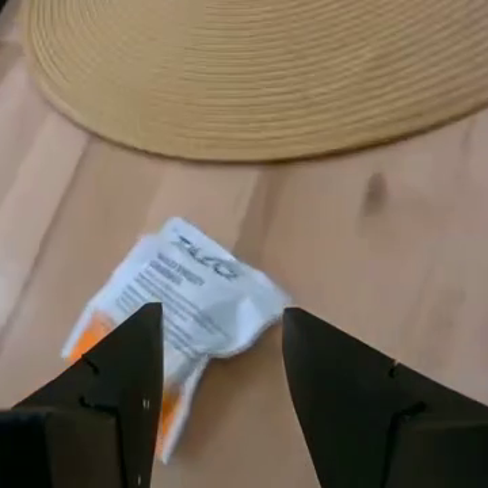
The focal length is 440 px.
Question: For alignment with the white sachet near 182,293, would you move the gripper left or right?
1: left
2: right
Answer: 1

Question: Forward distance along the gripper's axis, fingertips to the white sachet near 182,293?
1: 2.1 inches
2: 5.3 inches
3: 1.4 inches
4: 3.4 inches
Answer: 1

